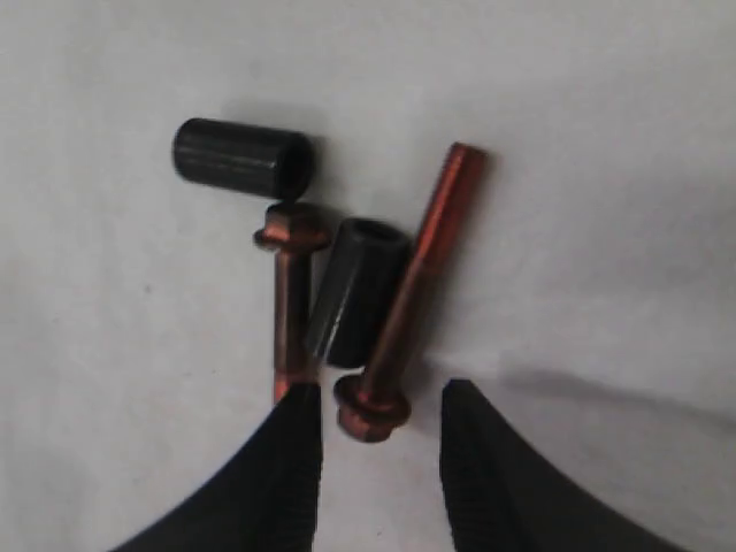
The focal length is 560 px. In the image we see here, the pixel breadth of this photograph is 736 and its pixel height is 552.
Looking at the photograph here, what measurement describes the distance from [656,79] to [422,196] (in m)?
0.053

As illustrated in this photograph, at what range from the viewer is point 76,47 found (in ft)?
0.564

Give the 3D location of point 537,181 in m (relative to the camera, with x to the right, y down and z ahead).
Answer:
(0.035, -0.016, 0.123)

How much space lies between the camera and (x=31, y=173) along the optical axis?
0.620 feet

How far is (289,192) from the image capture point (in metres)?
0.137

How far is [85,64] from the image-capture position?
0.171 m

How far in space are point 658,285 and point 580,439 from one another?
0.126ft

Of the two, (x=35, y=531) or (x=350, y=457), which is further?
(x=35, y=531)

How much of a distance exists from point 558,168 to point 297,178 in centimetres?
6.0

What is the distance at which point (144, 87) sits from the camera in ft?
0.536

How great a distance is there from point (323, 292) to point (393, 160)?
0.036 metres

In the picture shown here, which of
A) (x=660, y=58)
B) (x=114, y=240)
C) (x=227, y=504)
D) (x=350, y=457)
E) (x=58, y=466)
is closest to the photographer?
(x=227, y=504)

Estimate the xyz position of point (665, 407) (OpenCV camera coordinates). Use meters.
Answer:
(0.060, 0.032, 0.119)

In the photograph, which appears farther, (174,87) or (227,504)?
(174,87)

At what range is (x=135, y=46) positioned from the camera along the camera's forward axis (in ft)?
0.533

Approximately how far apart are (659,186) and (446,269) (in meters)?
0.048

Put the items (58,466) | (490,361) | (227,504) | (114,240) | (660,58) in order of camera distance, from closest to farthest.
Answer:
(227,504)
(660,58)
(490,361)
(114,240)
(58,466)

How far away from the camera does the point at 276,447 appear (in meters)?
0.089

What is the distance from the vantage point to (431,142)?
13.2cm

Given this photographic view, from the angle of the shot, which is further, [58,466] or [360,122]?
[58,466]

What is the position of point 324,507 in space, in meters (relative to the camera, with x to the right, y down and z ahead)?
(-0.014, 0.071, 0.160)

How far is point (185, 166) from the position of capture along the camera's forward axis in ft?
0.469

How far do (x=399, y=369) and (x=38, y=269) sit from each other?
13.8 centimetres
